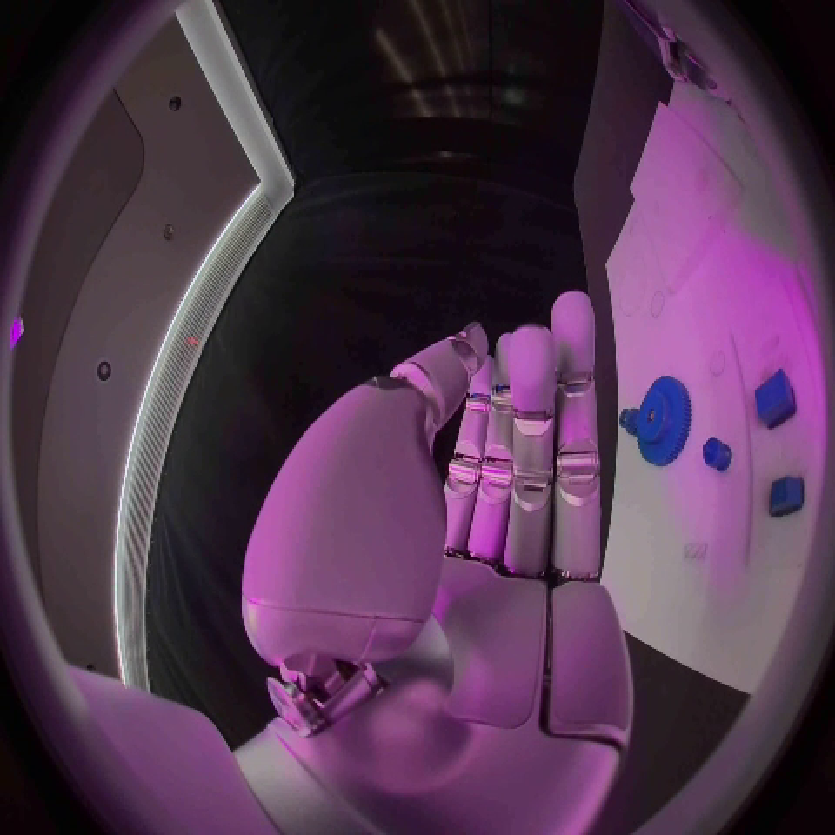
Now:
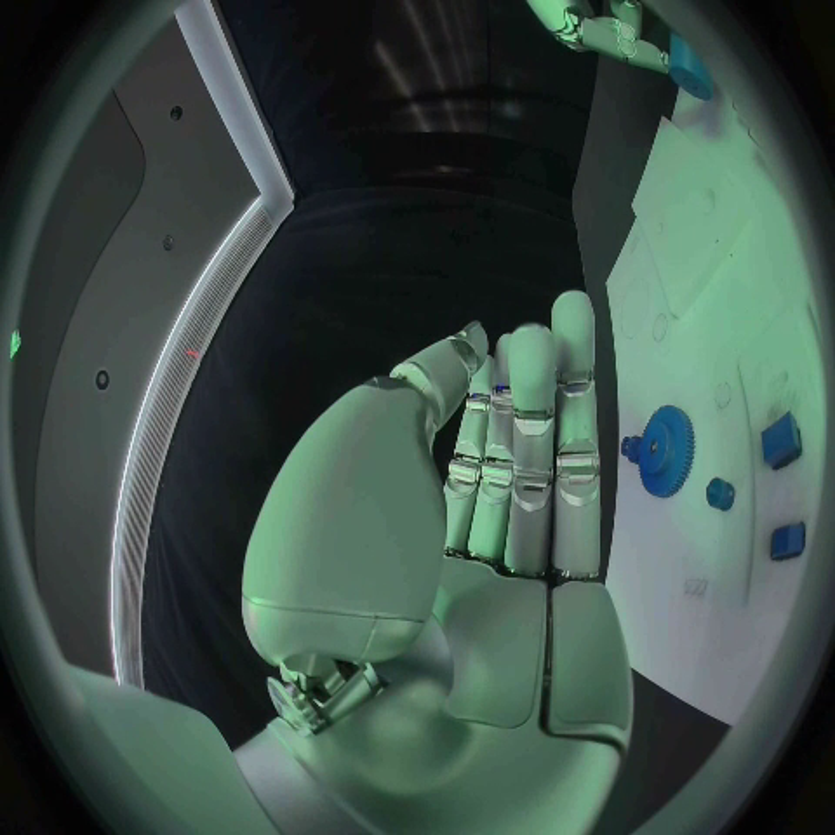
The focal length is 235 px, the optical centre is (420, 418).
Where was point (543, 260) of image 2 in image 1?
[544, 244]
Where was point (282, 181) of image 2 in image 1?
[282, 168]
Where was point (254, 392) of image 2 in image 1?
[257, 378]
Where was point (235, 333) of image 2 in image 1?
[237, 320]
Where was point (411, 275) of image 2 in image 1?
[413, 259]
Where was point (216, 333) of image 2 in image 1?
[217, 321]
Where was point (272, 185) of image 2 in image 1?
[272, 172]
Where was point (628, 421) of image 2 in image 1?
[627, 394]
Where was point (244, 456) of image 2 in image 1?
[247, 442]
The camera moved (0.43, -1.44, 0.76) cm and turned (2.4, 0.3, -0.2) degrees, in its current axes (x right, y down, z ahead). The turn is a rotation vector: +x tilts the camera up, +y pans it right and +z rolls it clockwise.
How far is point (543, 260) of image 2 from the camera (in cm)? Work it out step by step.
Match in image 1: (544, 244)
Lens distortion: too large to triangulate
Estimated depth ≈ 69.9 cm
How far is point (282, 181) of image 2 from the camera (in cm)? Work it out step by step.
Match in image 1: (282, 168)
Lens distortion: too large to triangulate
Estimated depth ≈ 112.3 cm
